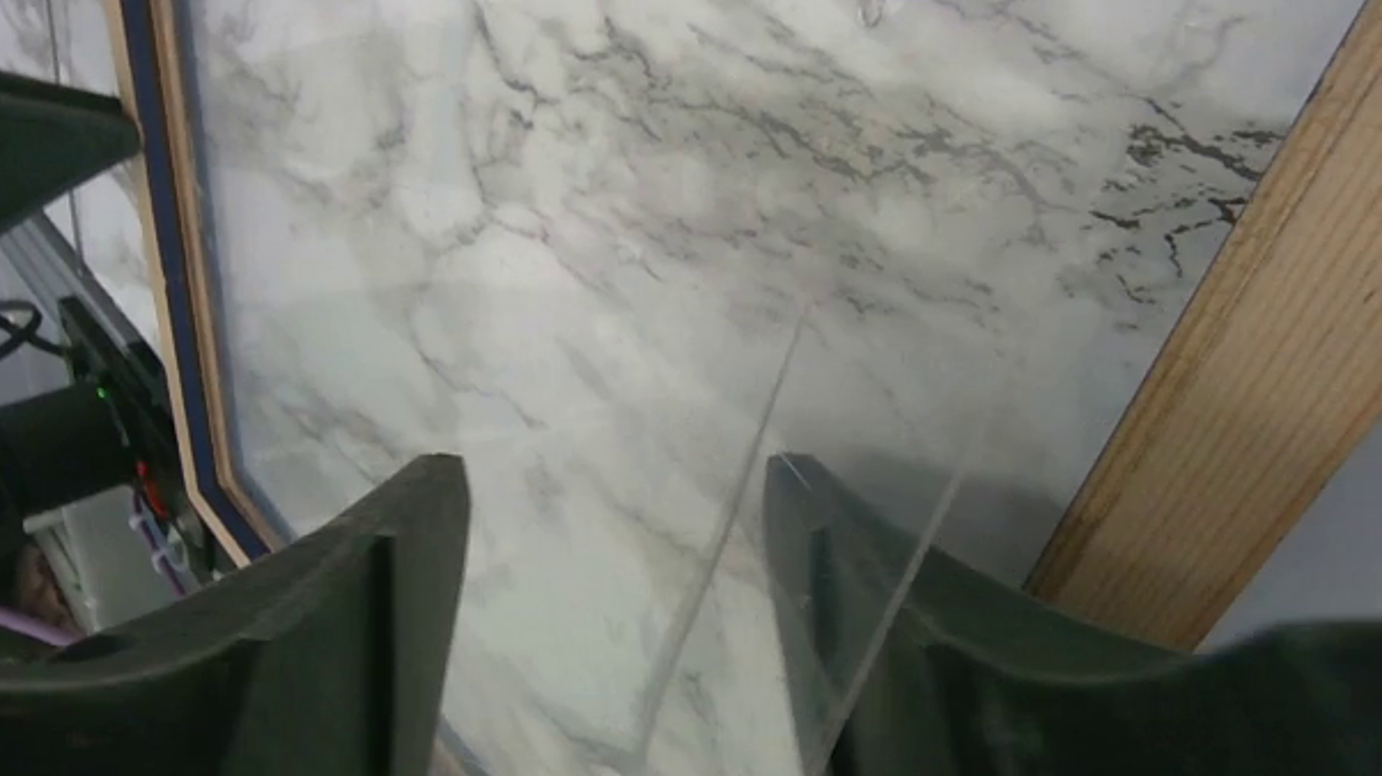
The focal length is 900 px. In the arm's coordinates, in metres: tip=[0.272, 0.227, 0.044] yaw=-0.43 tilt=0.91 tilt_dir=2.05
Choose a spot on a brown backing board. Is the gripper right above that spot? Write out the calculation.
Brown backing board: pixel (1256, 398)
Where the gripper would land: (733, 420)
Offset right in the picture ≈ 0.081 m
Offset up in the picture ≈ 0.030 m
Picture right, in the arm's axes = (cos(yaw), sin(yaw)) = (cos(-0.43), sin(-0.43)) = (0.909, -0.417)
Picture up, in the arm's axes = (-sin(yaw), cos(yaw)) = (0.417, 0.909)
Move = offset right × picture right + offset up × picture up = 0.081 × (0.909, -0.417) + 0.030 × (0.417, 0.909) = (0.086, -0.007) m
New position = tip + move = (0.272, 0.227) + (0.086, -0.007) = (0.358, 0.220) m
Length of the move = √(0.086² + (-0.007)²) = 0.086 m
Lined up (within 0.02 m)? 0.086 ≥ 0.02, so no
